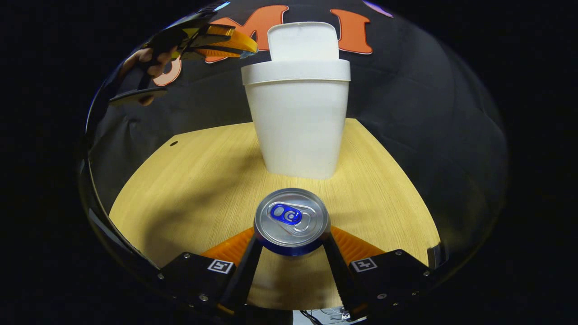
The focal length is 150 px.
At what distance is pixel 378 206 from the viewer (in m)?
0.24

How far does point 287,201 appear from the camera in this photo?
112 millimetres

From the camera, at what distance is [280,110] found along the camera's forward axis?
0.23 meters

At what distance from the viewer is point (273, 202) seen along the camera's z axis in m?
0.11

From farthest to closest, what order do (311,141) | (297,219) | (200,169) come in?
(200,169) → (311,141) → (297,219)

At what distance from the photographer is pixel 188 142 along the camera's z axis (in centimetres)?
57.8

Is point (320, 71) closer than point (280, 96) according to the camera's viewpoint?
Yes

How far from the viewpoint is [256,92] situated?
0.22m

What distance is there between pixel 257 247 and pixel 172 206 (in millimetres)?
325

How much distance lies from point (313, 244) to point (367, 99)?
68.1 centimetres

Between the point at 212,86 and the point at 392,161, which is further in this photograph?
the point at 212,86

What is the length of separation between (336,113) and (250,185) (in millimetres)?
250

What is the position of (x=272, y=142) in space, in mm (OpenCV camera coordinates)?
(-36, -54, 291)

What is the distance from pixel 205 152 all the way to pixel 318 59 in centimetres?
49.9

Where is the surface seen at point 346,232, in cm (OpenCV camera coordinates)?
(5.6, 7.4, 12.2)

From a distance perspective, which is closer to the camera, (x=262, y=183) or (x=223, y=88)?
(x=262, y=183)

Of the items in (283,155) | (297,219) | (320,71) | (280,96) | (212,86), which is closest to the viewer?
(297,219)

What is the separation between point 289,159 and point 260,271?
249 mm

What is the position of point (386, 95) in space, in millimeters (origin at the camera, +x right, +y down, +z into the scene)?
(448, -371, 484)

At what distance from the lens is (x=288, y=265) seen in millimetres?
168

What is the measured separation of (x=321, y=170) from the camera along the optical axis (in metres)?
0.31

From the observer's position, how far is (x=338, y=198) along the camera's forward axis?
271 millimetres
